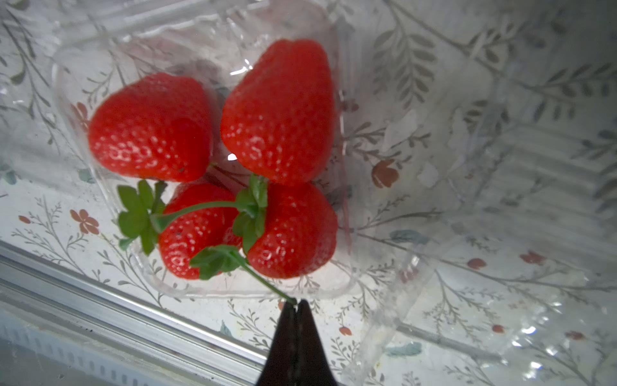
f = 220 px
Input: Give me the range from the camera to the strawberry at <151, 125>. In cm, please.
Output: 7.4 cm
Input: What is the two-direction offset between the gripper axis and the strawberry at <151, 125>? In cm, please.
Output: left: 5.1 cm and up: 7.3 cm
